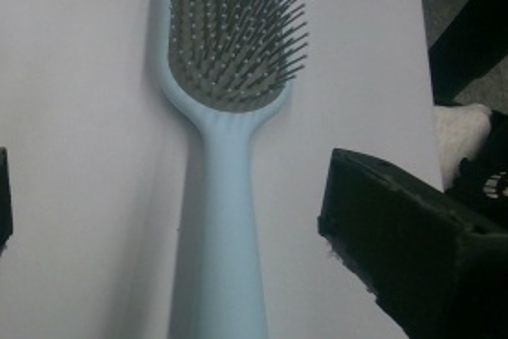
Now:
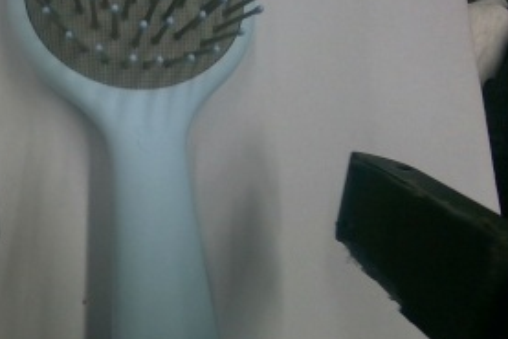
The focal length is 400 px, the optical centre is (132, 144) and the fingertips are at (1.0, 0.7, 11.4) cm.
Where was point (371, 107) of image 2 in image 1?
[364, 146]
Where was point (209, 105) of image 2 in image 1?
[263, 131]
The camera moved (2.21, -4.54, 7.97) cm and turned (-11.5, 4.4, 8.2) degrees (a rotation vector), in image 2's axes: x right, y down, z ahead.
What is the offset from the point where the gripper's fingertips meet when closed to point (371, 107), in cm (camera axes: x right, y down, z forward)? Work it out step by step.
Same point in image 1: (364, 146)
Lens distortion: small
Without the rotation = (364, 146) rotated by (11.5, -4.4, -8.2) degrees = (323, 36)
Shift in y = 36 - 107 = -71 px
Pixels from centre = 36 - 144 = -108 px
Depth = (focal length * move down - pixels from centre * move ahead) / shift = (400 * (-4.54) - (-108) * 7.97) / (-71) = (-1816 - (-860.76)) / (-71) = -955.24 / (-71) = 13.5 cm
Right of the camera = (x - centre x) * depth / focal length = (371 - 132) * 13.5 / 400 = 8.1 cm
Down from the camera = (y - centre y) * depth / focal length = (107 - 144) * 13.5 / 400 = -1.2 cm
From the fingertips = (right, down, depth) - fingertips = (8.1, -1.2, 13.5) - (1.0, 0.7, 11.4) = (7.1, -1.9, 2.1) cm
Between the fingers? no
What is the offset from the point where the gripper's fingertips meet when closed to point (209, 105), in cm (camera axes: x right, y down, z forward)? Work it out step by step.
Same point in image 1: (263, 131)
Lens distortion: small
Without the rotation = (263, 131) rotated by (11.5, -4.4, -8.2) degrees = (224, 34)
Shift in y = 34 - 105 = -71 px
Pixels from centre = 34 - 144 = -110 px
Depth = (focal length * move down - pixels from centre * move ahead) / shift = (400 * (-4.54) - (-110) * 7.97) / (-71) = (-1816 - (-876.7)) / (-71) = -939.3 / (-71) = 13.2 cm
Right of the camera = (x - centre x) * depth / focal length = (209 - 132) * 13.2 / 400 = 2.5 cm
Down from the camera = (y - centre y) * depth / focal length = (105 - 144) * 13.2 / 400 = -1.3 cm
From the fingertips = (right, down, depth) - fingertips = (2.5, -1.3, 13.2) - (1.0, 0.7, 11.4) = (1.5, -2.0, 1.8) cm
Between the fingers? no
